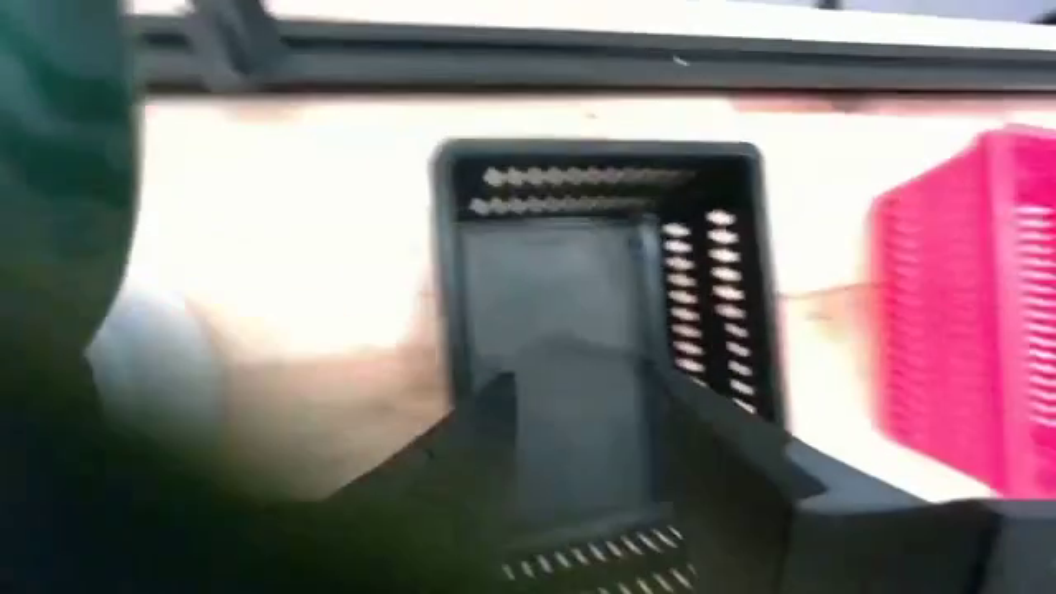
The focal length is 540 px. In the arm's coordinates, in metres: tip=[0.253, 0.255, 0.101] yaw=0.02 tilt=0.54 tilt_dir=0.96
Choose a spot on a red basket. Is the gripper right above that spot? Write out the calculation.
Red basket: pixel (966, 221)
Where the gripper would land: (467, 372)
Offset right in the picture ≈ 0.203 m
Offset up in the picture ≈ 0.063 m
Picture right, in the arm's axes = (cos(yaw), sin(yaw)) = (cos(0.02), sin(0.02)) = (1.000, 0.020)
Picture up, in the arm's axes = (-sin(yaw), cos(yaw)) = (-0.020, 1.000)
Move = offset right × picture right + offset up × picture up = 0.203 × (1.000, 0.020) + 0.063 × (-0.020, 1.000) = (0.202, 0.067) m
New position = tip + move = (0.253, 0.255) + (0.202, 0.067) = (0.455, 0.322) m
Length of the move = √(0.202² + 0.067²) = 0.213 m
Lined up (within 0.02 m)? 0.213 ≥ 0.02, so no
